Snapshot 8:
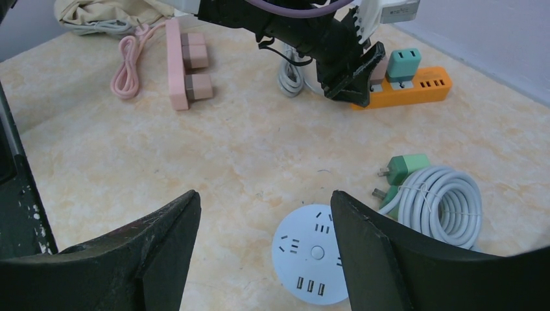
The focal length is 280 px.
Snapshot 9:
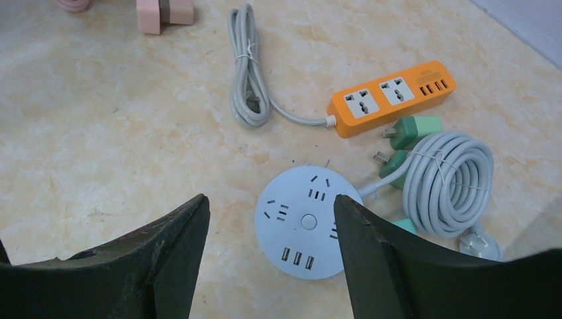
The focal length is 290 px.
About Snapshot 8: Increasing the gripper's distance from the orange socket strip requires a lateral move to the left.
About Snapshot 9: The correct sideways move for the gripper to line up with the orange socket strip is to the right.
